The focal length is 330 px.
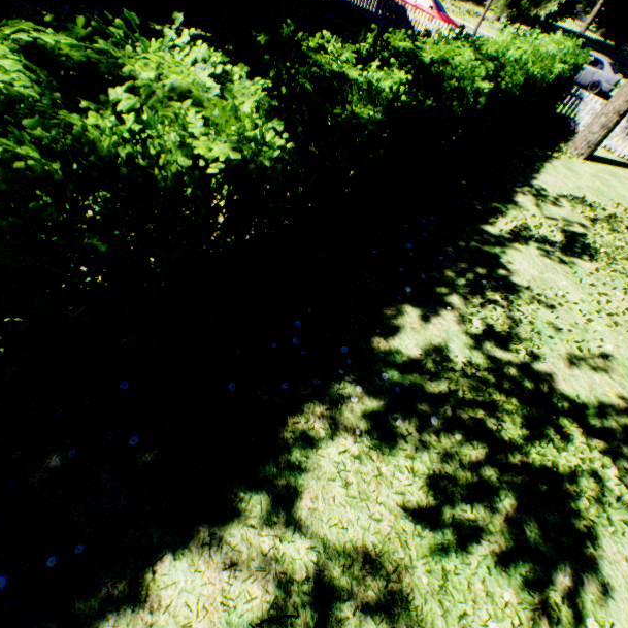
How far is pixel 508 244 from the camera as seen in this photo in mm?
6750

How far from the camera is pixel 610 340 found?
562cm

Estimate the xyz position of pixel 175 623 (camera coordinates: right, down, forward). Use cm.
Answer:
(-98, 221, 236)

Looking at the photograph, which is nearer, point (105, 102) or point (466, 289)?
point (105, 102)

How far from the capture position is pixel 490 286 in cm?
573

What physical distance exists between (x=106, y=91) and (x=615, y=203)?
12.9 meters

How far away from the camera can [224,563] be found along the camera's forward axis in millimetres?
2604

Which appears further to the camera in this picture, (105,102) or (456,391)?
(456,391)

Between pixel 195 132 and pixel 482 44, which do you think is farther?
pixel 482 44

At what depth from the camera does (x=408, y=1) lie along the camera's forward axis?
17.3m

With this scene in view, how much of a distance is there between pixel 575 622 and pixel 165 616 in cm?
354

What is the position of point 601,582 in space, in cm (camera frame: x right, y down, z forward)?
(284, 265, 321)

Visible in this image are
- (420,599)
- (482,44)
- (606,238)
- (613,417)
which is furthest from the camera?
(606,238)

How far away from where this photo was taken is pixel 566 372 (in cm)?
488

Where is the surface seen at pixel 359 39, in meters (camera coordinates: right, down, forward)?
(0.57, -3.39, 4.08)

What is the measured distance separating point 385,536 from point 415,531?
0.33 m

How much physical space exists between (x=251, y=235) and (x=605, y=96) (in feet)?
96.7

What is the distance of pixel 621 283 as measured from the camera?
693cm

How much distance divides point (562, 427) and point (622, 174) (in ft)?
41.7

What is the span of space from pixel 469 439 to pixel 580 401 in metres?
2.12

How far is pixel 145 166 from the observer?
6.62 ft

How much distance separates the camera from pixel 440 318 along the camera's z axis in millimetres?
4937

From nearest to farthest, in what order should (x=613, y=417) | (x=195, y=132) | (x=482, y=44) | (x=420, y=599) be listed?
1. (x=195, y=132)
2. (x=420, y=599)
3. (x=613, y=417)
4. (x=482, y=44)
